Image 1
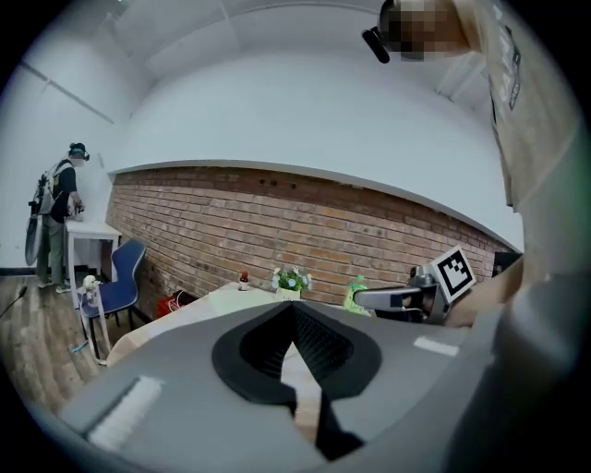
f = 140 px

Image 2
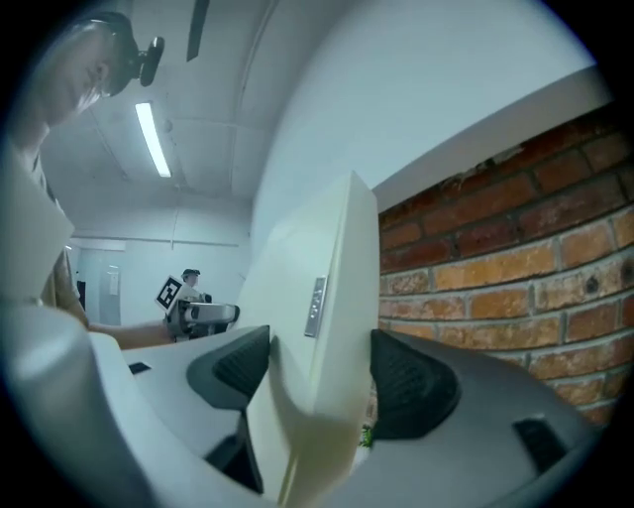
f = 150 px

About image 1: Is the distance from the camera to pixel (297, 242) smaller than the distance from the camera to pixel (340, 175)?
No
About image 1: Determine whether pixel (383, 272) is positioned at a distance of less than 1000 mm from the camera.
Yes
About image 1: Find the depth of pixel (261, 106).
705 mm
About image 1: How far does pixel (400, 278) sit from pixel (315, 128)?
1003 mm
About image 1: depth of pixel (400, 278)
703 mm
